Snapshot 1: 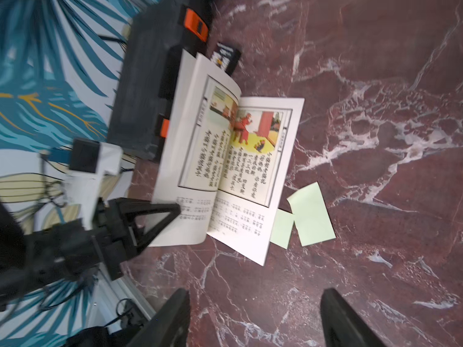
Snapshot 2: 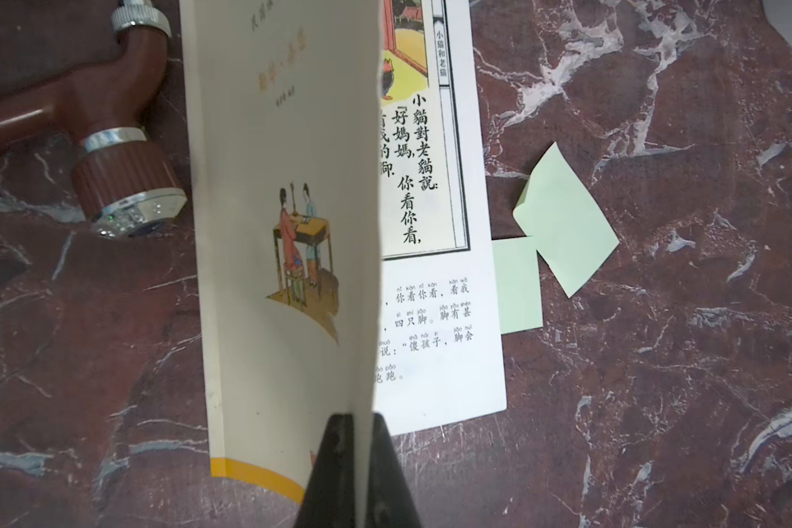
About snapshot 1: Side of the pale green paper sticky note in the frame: right.
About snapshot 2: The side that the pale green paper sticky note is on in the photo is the right.
